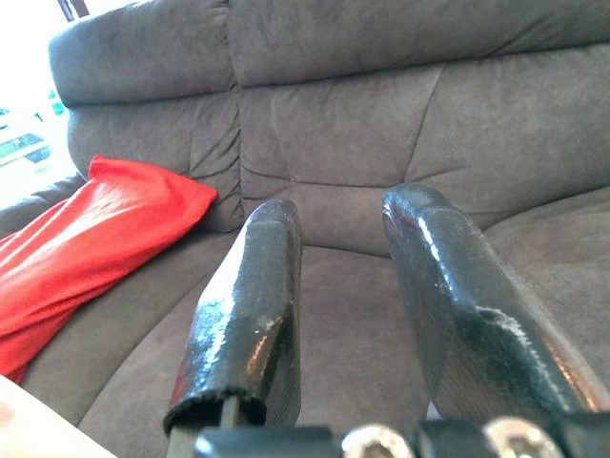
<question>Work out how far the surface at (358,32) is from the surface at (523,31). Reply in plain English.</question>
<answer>The 3D distance between the surface at (358,32) and the surface at (523,31) comes to 23.0 centimeters.</answer>
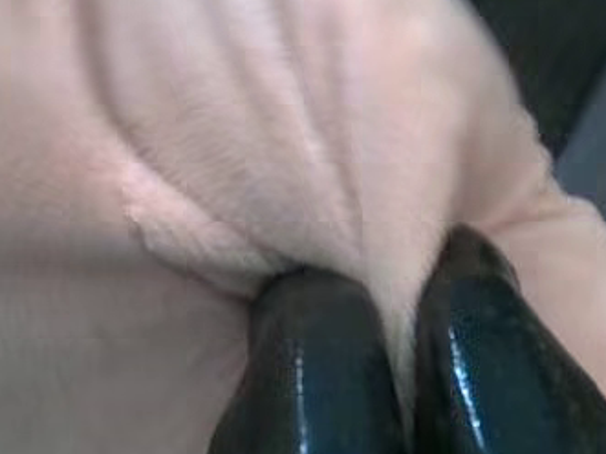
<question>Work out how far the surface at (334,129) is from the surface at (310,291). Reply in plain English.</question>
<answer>The 3D distance between the surface at (334,129) and the surface at (310,291) comes to 1.9 centimeters.</answer>
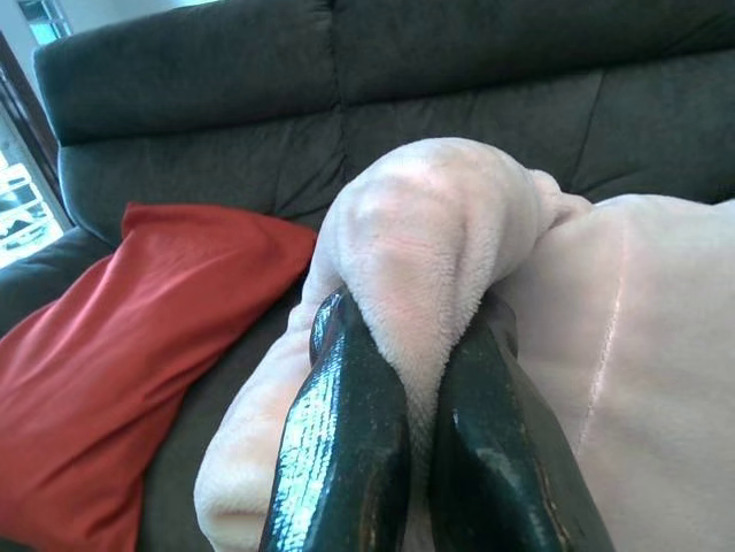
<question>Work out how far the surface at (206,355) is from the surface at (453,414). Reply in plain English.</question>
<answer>The 3D distance between the surface at (206,355) and the surface at (453,414) comes to 64.8 centimeters.</answer>
